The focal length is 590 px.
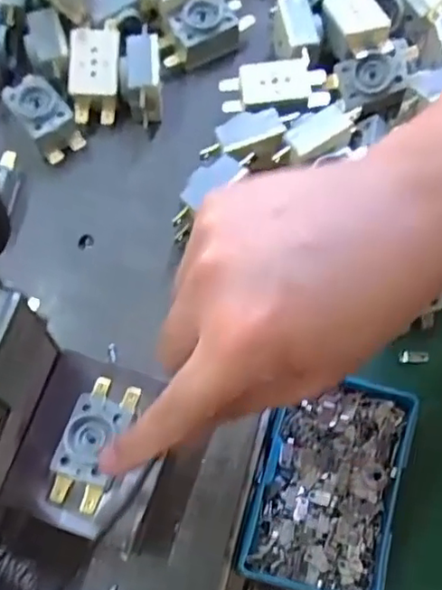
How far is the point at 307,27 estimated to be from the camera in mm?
375

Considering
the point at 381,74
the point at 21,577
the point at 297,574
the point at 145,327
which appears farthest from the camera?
the point at 381,74

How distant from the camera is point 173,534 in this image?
0.27 meters

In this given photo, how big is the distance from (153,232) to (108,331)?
0.06 m

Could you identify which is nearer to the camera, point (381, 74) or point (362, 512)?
point (362, 512)

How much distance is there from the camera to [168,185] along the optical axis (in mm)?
354

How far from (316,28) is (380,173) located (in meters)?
0.20

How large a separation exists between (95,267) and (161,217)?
0.156ft

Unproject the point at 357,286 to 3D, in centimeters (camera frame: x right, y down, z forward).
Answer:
(4.4, -0.1, 19.7)

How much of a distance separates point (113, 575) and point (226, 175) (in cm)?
21.2

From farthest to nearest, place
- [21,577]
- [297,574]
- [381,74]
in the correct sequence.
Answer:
1. [381,74]
2. [297,574]
3. [21,577]

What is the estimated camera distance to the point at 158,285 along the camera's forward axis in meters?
0.33

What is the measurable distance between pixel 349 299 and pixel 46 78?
0.833 ft

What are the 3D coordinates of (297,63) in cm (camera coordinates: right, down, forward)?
(4.3, -12.6, 36.7)

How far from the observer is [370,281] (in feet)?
0.65

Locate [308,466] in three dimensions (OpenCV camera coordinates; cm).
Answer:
(4.7, 9.2, 30.5)

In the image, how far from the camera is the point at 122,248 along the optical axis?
34.3 centimetres

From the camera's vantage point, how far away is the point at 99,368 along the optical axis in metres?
0.28

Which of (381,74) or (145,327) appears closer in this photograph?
(145,327)

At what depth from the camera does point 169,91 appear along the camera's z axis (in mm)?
386

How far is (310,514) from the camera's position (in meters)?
0.29

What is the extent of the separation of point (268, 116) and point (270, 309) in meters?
0.19

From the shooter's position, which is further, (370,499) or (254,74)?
(254,74)
